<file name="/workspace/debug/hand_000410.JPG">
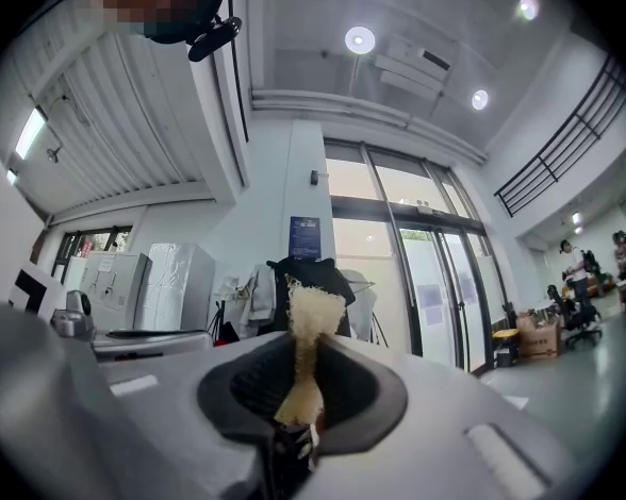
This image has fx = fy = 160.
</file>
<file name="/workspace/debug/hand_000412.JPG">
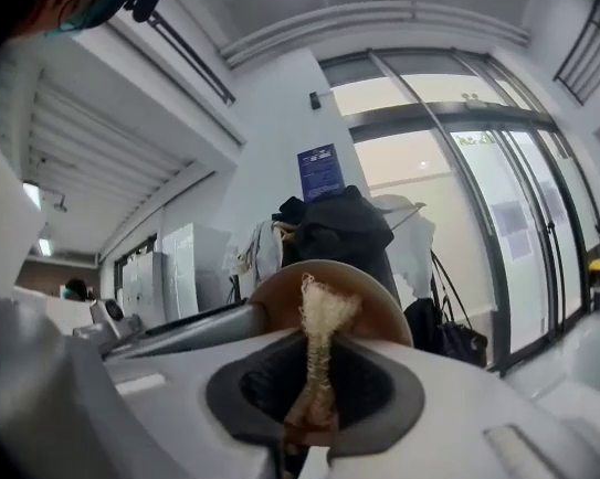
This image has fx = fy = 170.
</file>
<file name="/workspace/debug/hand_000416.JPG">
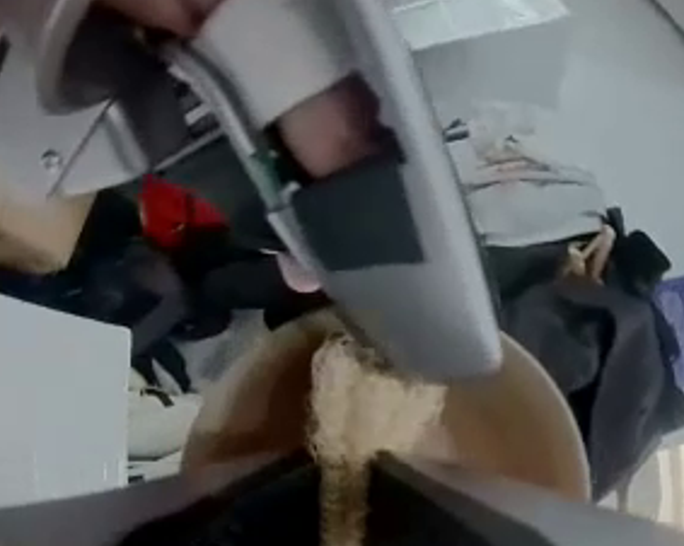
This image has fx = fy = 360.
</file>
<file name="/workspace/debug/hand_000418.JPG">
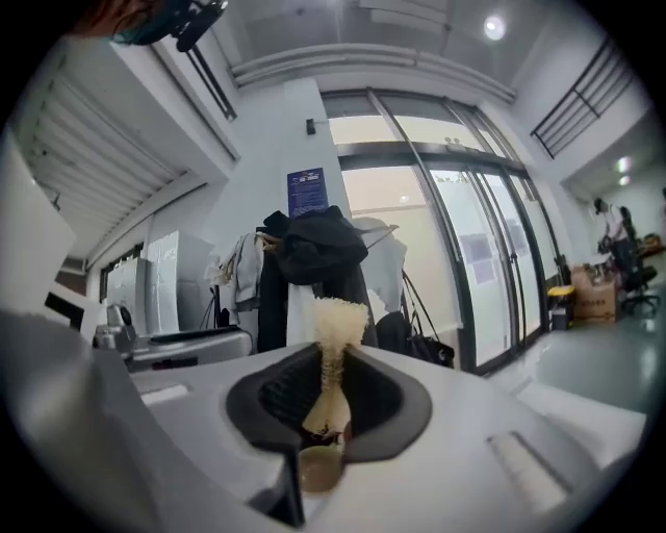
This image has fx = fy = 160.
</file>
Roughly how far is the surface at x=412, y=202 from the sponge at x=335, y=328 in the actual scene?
5.9 ft
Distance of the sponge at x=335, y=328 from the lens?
0.3 ft
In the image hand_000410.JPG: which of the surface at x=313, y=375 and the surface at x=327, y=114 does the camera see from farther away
the surface at x=327, y=114
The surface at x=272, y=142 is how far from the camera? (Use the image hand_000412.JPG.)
4.6 ft
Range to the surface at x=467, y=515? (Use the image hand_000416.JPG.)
0.2 ft
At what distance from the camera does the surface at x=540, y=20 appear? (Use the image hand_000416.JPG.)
2.6 ft
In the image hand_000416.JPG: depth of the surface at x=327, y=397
0.3 ft
